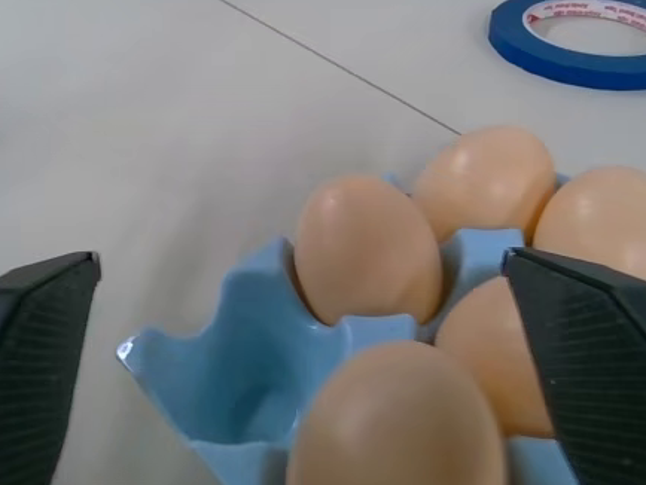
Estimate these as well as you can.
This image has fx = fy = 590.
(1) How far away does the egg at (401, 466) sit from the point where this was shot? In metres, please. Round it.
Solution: 0.11 m
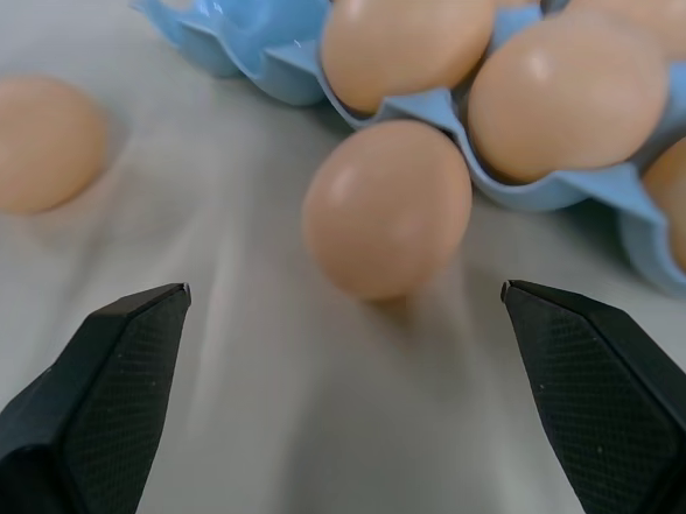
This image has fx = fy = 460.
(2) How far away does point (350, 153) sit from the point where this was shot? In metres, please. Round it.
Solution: 0.11 m
